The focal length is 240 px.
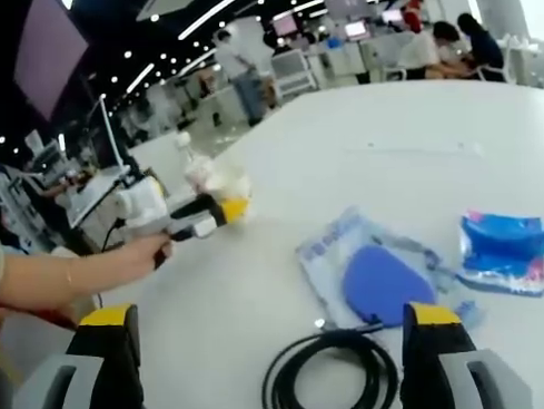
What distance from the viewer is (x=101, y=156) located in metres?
0.670

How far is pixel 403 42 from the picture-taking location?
1.541 meters

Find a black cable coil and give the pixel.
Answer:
(273, 395)

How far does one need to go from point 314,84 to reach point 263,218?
266.1 cm

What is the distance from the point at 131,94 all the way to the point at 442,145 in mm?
5772

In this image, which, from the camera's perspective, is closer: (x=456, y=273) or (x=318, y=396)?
(x=318, y=396)

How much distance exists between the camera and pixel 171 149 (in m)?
1.965

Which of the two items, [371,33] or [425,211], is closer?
[425,211]

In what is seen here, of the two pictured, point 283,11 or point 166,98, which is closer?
point 283,11

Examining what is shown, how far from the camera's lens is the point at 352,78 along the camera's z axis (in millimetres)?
3470

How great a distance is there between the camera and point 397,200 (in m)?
0.307

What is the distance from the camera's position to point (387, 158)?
396mm

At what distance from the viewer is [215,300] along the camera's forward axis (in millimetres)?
291

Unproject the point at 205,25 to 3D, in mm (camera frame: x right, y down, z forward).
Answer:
(-1420, -3870, 3861)

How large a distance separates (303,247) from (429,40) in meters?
2.198

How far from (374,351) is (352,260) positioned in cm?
11.2

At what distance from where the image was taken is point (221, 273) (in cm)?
33.0

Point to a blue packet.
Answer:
[508, 249]

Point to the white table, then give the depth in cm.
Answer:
(408, 132), 44.2 cm

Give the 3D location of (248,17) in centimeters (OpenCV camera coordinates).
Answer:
(-47.9, -398.4, 384.9)
